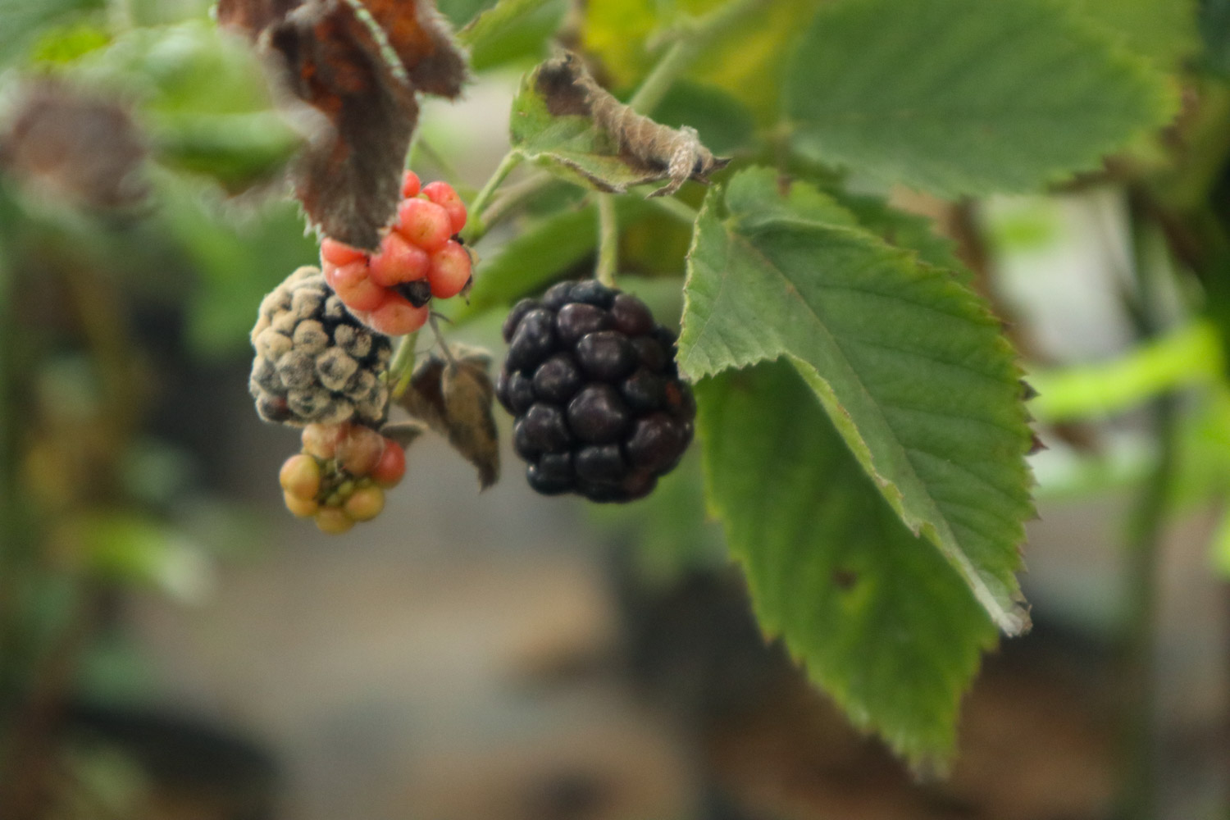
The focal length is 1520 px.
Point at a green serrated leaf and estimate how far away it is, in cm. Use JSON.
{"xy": [875, 368], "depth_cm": 16.3}
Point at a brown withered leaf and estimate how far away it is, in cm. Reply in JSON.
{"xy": [602, 133], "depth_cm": 14.6}
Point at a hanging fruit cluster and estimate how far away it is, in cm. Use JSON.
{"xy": [352, 353], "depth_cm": 15.1}
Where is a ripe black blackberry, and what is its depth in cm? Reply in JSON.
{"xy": [594, 393], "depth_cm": 16.1}
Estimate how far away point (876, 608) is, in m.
0.195
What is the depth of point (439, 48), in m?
0.139
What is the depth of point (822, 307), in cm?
16.3
